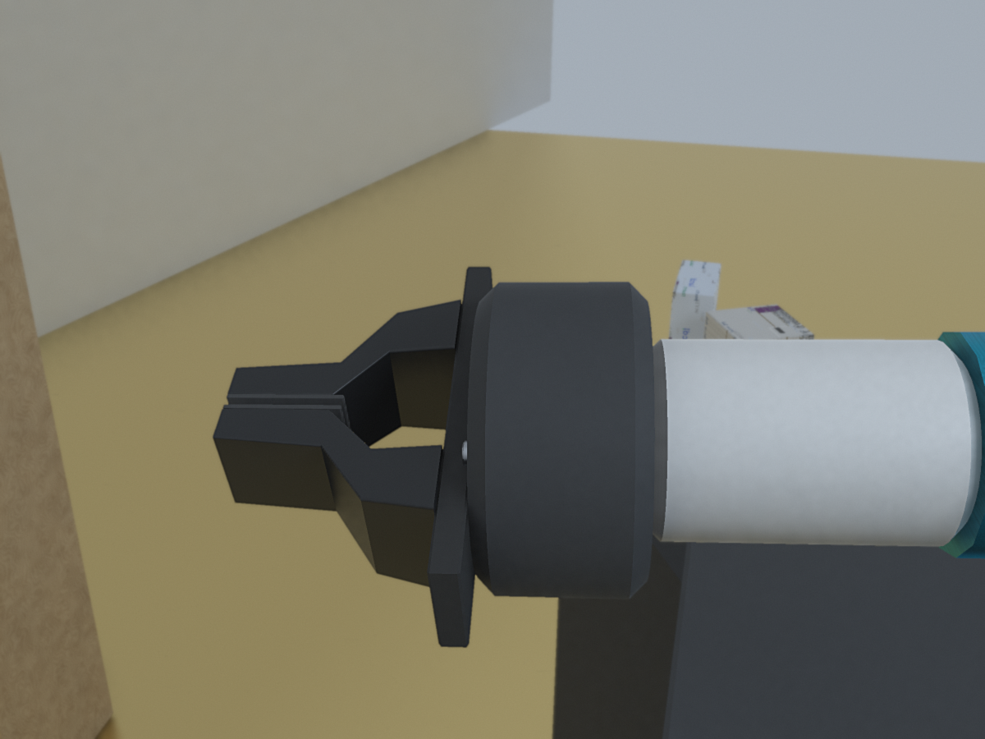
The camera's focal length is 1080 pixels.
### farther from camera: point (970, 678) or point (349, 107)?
point (349, 107)

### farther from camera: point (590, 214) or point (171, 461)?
point (590, 214)

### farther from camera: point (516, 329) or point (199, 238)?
point (199, 238)

